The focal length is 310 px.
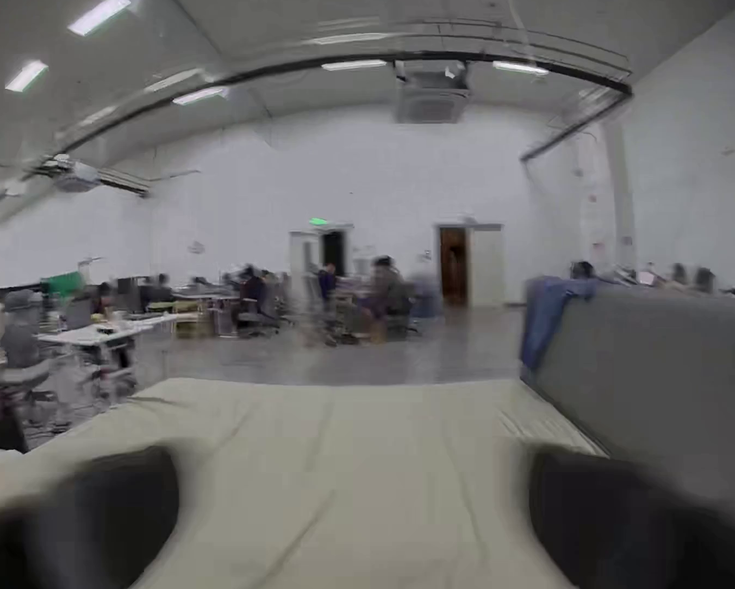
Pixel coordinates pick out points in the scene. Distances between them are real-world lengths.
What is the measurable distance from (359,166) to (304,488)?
7459mm

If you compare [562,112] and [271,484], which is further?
[562,112]

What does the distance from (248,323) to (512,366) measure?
164.88 inches

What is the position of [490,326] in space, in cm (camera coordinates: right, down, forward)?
(227.8, 58.0, 541.9)

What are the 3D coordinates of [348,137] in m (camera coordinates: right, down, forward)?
(-0.441, -3.958, 7.161)

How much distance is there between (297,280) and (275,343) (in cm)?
301.5

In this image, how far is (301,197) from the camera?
734.2 cm

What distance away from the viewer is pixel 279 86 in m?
5.798

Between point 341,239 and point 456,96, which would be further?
point 341,239

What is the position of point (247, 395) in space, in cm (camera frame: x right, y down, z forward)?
(-57.8, 49.0, 137.3)

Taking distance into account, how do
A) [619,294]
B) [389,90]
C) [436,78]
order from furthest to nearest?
1. [389,90]
2. [436,78]
3. [619,294]

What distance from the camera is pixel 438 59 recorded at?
3.054 meters

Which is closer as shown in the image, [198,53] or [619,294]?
[619,294]

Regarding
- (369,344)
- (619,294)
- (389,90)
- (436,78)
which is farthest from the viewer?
(389,90)

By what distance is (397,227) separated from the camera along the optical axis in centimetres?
728.7

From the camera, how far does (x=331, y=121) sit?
23.433ft

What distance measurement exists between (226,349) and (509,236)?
676.0 centimetres

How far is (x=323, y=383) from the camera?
2985 mm

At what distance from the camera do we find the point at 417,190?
7.189m

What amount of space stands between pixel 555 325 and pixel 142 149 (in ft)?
36.274

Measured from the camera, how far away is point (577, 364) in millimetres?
903

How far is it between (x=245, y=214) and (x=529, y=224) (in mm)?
7269

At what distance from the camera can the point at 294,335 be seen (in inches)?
209.04
